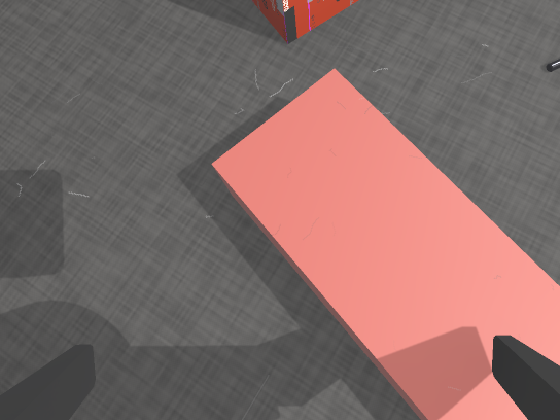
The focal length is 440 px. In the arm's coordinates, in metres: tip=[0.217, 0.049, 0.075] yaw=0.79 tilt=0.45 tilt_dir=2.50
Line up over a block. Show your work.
Block: at (404, 260)
Where the gripper would land: (302, 352)
Error right in the picture: about 0.033 m
Error up in the picture: about 0.027 m
Picture right, in the arm's axes = (cos(yaw), sin(yaw)) = (cos(0.79), sin(0.79)) = (0.704, 0.710)
Picture up, in the arm's axes = (-sin(yaw), cos(yaw)) = (-0.710, 0.704)
Move = error right * picture right + error up * picture up = 0.033 * (0.704, 0.710) + 0.027 * (-0.710, 0.704) = (0.004, 0.042) m
Goal = tip + move = (0.217, 0.049) + (0.004, 0.042) = (0.221, 0.091) m
Length of the move = sqrt(0.004^2 + 0.042^2) = 0.042 m
Lined up to begin with (within 0.02 m)? 0.042 >= 0.02, so no
